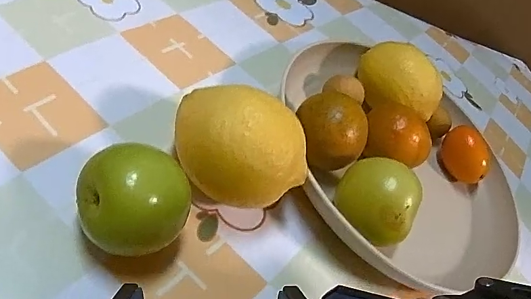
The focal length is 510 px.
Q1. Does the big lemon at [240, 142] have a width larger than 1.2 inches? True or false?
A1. true

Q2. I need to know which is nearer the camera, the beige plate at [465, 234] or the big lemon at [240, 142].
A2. the big lemon

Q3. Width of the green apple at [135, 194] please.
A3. 1.8 inches

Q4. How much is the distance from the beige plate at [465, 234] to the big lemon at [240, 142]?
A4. 7.7 inches

